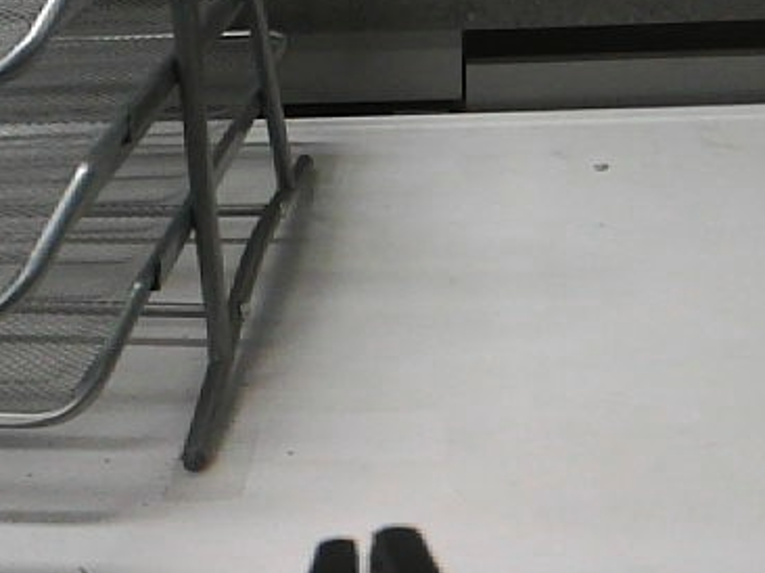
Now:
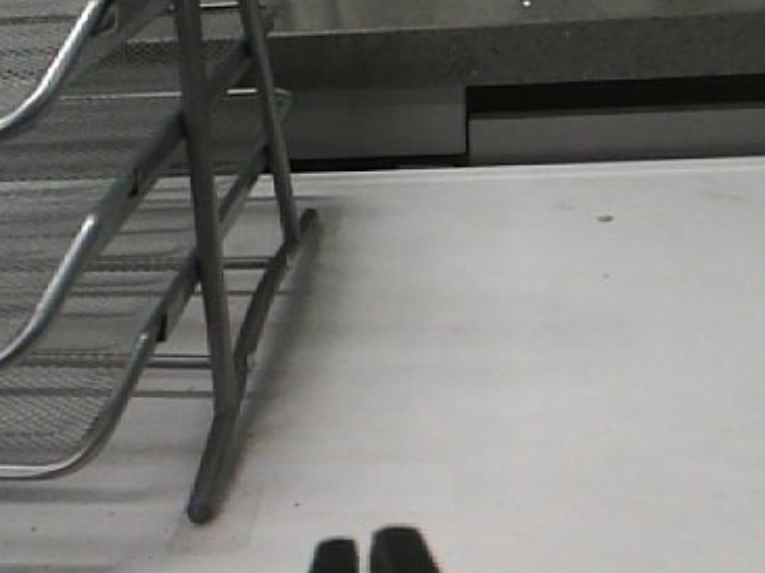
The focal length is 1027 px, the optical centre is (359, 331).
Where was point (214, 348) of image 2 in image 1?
[208, 296]
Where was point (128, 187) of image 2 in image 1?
[121, 134]
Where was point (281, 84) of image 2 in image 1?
[275, 27]
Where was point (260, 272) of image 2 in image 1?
[254, 220]
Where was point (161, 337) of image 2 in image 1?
[155, 286]
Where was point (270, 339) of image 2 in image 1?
[264, 288]
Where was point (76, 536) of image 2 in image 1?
[71, 483]
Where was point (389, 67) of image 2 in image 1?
[386, 10]
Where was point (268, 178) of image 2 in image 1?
[262, 123]
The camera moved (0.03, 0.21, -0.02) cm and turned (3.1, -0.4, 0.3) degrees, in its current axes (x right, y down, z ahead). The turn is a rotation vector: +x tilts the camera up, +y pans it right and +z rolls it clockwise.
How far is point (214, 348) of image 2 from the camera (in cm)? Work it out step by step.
Same point in image 1: (208, 296)
Lens distortion: small
Corrected for the turn = (208, 296) rotated by (-3.1, 0.4, -0.3) degrees = (215, 352)
Parallax in y = 352 - 348 = 4 px, too small to triangulate
Depth by eye ~ 43.3 cm
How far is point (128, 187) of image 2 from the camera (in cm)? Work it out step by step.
Same point in image 1: (121, 134)
Lens distortion: small
Corrected for the turn = (121, 134) rotated by (-3.1, 0.4, -0.3) degrees = (130, 193)
Parallax in y = 193 - 187 = 6 px, too small to triangulate
Depth by eye ~ 35.3 cm
